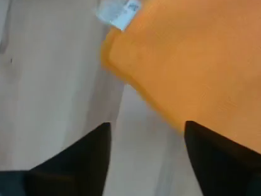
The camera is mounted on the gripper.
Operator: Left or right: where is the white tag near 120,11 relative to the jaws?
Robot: Left
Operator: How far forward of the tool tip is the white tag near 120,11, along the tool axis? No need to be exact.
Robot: 8 centimeters
